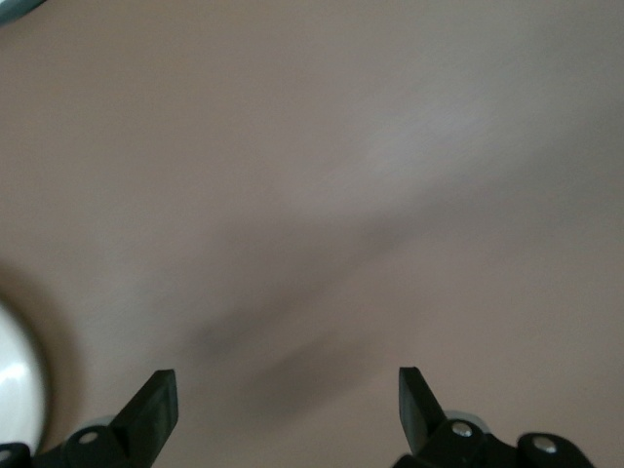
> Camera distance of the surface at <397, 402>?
10.9 in
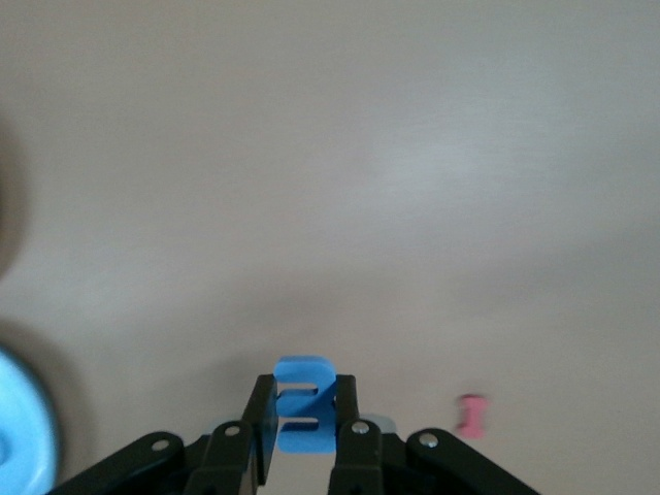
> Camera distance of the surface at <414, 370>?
12.0 in
